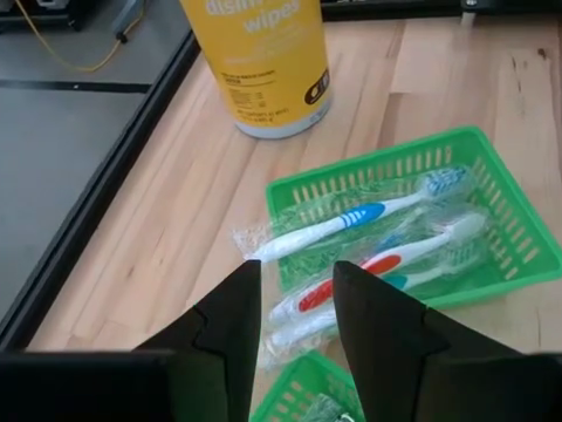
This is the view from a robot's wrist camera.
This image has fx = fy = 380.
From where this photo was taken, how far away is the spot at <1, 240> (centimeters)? 158.6
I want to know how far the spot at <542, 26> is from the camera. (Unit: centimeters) 37.1
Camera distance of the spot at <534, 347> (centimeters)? 23.5
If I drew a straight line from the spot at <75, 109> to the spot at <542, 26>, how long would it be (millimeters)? 2133
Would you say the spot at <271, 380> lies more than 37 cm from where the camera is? no
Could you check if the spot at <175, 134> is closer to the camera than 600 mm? yes
